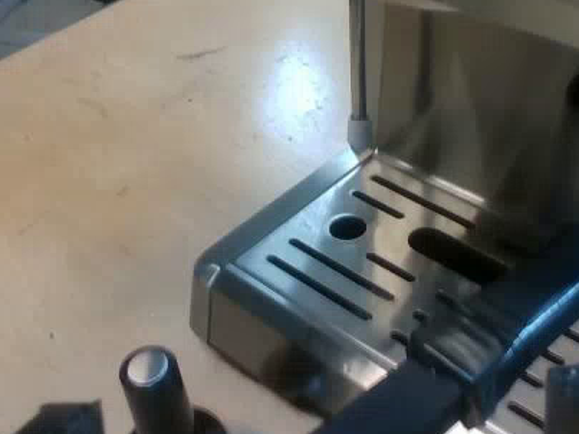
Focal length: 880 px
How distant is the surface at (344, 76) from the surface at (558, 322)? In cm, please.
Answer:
Roughly 42.7 centimetres.
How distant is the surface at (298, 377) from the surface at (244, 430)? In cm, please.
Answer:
Roughly 4.1 centimetres.
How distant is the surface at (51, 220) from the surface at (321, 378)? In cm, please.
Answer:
Roughly 24.5 centimetres.
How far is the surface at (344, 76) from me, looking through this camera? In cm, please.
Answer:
Roughly 65.4 centimetres.
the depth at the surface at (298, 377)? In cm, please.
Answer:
Roughly 40.7 centimetres.
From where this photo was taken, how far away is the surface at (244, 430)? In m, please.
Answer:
Roughly 0.422 metres.
